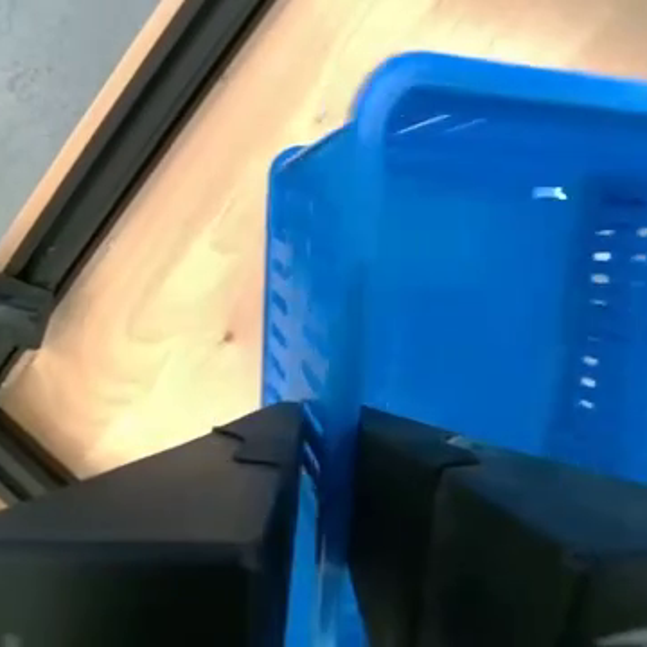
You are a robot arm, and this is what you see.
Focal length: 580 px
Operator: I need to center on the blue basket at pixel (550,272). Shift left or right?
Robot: Right
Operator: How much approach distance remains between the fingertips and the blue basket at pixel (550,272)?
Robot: 3.1 in
